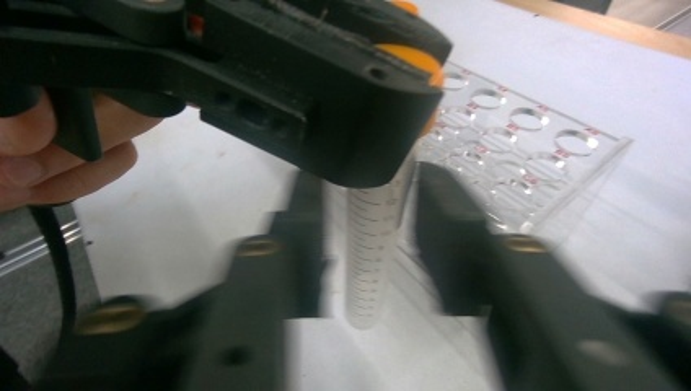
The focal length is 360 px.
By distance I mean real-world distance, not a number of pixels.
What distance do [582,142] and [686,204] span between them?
0.407ft

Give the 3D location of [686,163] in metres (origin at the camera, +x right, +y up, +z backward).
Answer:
(0.233, 0.022, -0.240)

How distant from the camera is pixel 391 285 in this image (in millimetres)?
194

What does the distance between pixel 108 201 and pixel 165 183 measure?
40 mm

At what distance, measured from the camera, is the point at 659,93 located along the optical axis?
29.4 centimetres

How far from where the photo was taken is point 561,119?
17.0 centimetres

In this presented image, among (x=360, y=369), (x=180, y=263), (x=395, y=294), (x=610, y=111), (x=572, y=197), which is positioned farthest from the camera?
(x=610, y=111)

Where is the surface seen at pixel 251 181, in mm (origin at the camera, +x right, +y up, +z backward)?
(-67, 10, -255)

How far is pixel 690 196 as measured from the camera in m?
0.222

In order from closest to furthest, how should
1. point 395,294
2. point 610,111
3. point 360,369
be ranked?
point 360,369
point 395,294
point 610,111

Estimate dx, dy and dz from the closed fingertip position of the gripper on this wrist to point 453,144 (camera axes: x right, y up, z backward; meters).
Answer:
(0.042, 0.030, -0.052)

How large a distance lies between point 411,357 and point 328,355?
0.131 feet

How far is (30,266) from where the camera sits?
3.266 feet

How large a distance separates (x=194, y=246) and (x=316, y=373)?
0.110 m

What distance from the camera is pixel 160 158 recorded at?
277 millimetres

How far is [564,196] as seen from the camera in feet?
0.453

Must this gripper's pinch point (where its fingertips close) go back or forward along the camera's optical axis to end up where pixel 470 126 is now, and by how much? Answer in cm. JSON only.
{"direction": "forward", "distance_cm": 5.9}

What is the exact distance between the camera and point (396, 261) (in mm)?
205

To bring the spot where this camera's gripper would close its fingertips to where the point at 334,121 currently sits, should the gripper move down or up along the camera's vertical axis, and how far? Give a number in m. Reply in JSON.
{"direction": "up", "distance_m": 0.019}

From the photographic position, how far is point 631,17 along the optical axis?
6.167 ft

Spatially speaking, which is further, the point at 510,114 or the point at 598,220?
the point at 598,220

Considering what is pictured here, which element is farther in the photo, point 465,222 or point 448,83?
point 448,83

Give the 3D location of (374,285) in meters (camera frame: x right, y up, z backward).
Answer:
(0.009, -0.029, -0.113)

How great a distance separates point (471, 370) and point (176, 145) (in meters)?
0.262

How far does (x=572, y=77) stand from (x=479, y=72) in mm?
81

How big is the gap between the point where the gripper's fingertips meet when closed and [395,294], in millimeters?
93
